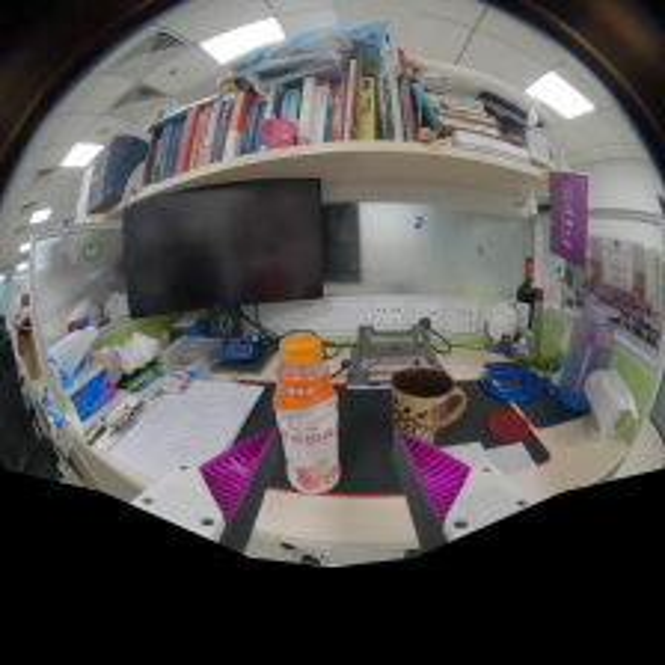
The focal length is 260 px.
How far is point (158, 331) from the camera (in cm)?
73.7
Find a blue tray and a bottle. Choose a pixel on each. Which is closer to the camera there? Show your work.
Blue tray: pixel (523, 384), depth ≈ 44.6 cm
Bottle: pixel (307, 414), depth ≈ 23.8 cm
Compare the depths: 23.8 < 44.6
Answer: bottle
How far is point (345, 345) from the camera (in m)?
0.73
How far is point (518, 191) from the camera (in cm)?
51.3
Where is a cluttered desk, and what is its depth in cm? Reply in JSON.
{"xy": [351, 434], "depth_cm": 39.6}
